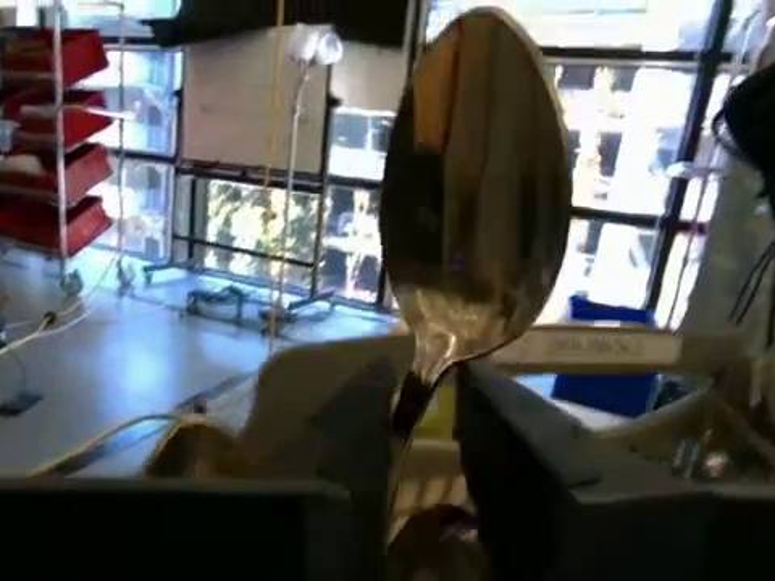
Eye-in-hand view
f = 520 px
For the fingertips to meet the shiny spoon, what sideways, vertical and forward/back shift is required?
0.8 cm to the right, 4.4 cm up, 0.7 cm back.
